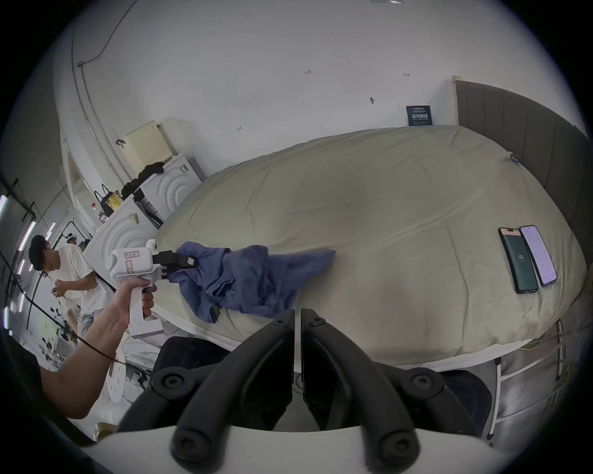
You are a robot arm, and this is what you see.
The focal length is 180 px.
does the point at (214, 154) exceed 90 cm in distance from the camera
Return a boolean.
true
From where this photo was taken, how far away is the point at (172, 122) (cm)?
I'd say 116.1 cm.
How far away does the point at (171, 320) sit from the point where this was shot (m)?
Depth: 0.458 m.
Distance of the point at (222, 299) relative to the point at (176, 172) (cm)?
Roughly 142.4 cm in a straight line.
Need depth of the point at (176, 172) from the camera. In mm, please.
1224 mm, roughly.
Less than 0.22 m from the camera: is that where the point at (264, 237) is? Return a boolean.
false
